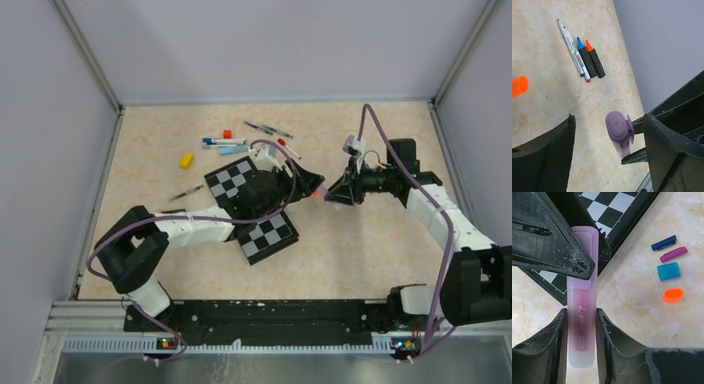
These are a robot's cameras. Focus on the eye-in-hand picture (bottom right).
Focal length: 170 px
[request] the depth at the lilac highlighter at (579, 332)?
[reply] Roughly 13.5 centimeters
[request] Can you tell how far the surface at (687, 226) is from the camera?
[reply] Roughly 31.9 centimeters
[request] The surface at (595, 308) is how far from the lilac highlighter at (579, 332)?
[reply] Roughly 2.3 centimeters
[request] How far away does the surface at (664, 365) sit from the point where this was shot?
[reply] Roughly 3.4 centimeters
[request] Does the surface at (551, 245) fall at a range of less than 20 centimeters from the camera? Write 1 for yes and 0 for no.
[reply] 1
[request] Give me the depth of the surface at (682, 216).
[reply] Roughly 32.7 centimeters
